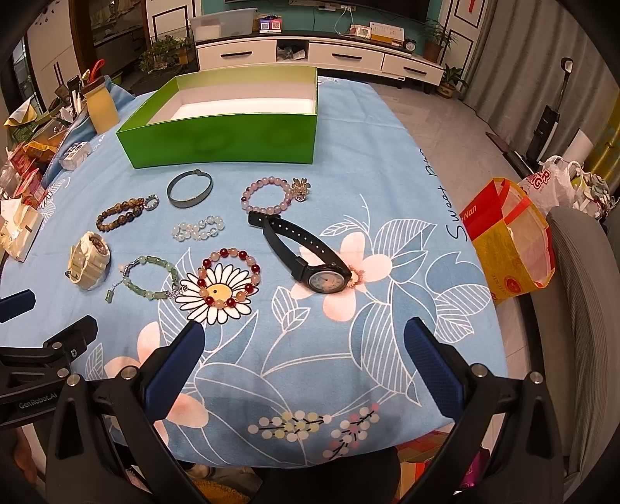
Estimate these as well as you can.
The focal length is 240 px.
Along whichever side is longest, how long is the black watch @ x=330, y=277?
[A] 107 mm
[B] 229 mm
[C] 23 mm
[D] 50 mm
=> [A] 107 mm
between the orange-red bag @ x=507, y=228 and the green box @ x=246, y=114 which is further from camera
[A] the green box
[B] the orange-red bag
=> [B] the orange-red bag
